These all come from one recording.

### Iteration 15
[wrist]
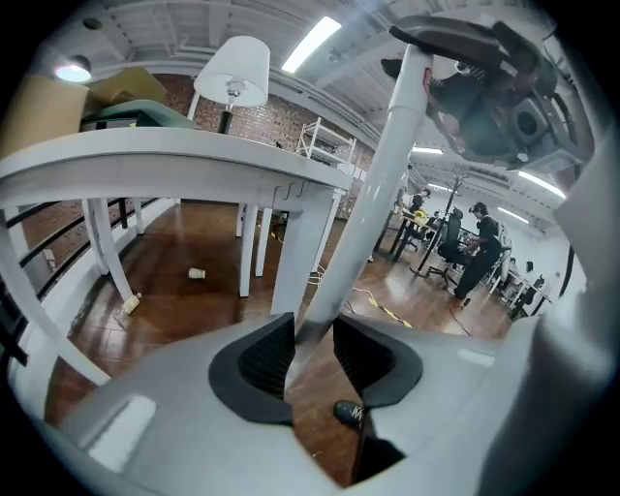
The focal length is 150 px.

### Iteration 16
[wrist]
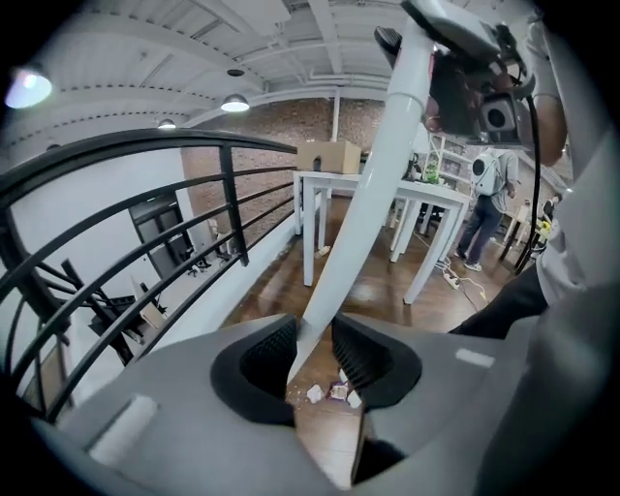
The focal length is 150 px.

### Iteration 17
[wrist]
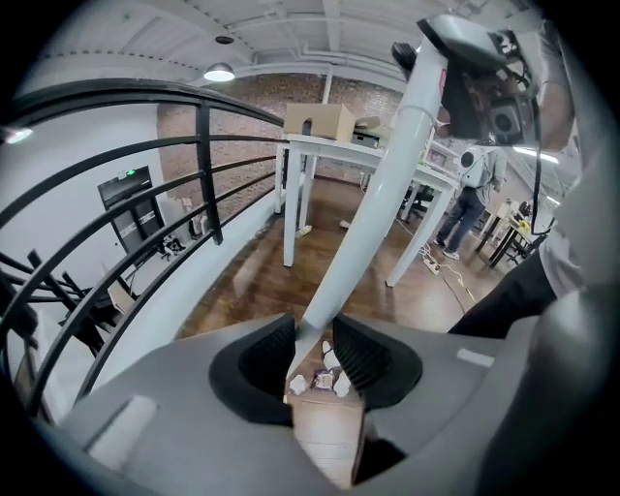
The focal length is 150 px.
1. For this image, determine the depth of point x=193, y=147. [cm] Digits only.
314.2
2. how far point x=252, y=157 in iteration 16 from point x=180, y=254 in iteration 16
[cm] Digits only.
467.5
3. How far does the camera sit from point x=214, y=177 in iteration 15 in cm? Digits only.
14.2
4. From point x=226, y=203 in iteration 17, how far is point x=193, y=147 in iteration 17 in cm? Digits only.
202.3
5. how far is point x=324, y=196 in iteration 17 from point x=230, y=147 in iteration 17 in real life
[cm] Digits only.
300.1
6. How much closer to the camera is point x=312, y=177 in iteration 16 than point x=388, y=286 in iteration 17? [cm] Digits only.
28.7
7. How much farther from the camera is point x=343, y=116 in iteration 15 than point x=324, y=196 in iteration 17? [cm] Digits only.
54.7
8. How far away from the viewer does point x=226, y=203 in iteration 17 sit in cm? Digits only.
410.2
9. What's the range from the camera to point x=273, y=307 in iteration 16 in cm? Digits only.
86.7
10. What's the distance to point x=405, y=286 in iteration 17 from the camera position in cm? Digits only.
95.1
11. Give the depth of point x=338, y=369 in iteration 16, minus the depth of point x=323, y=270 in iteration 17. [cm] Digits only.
-42.0
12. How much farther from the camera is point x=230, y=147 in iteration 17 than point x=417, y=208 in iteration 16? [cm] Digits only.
196.6
